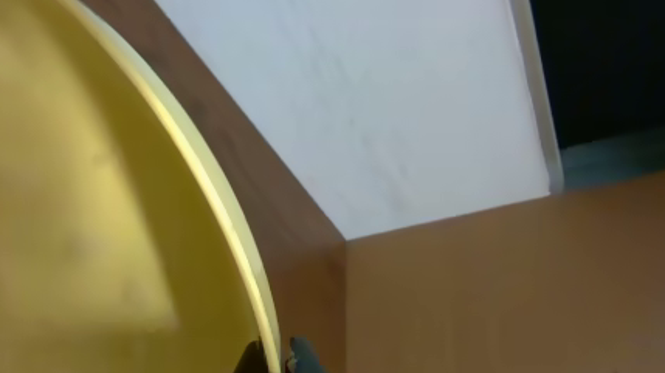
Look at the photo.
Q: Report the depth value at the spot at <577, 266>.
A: It's roughly 78.8 centimeters from the lens.
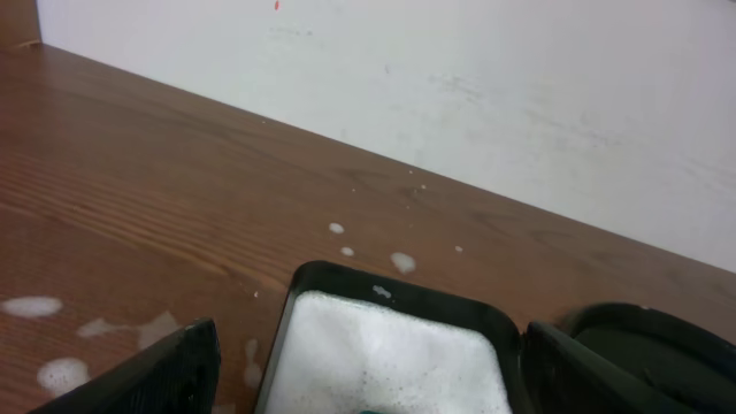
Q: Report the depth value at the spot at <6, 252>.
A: It's roughly 26.6 centimeters from the lens.
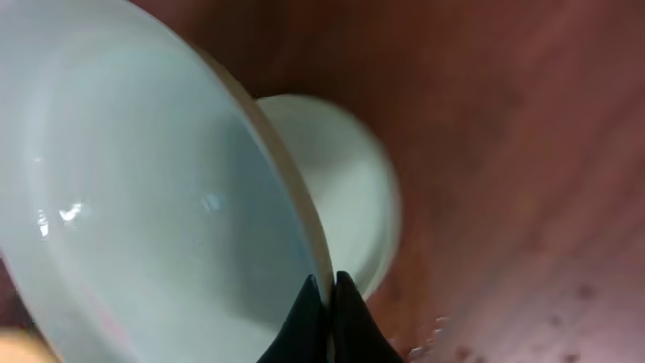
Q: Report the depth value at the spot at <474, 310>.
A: It's roughly 21.8 centimeters from the lens.
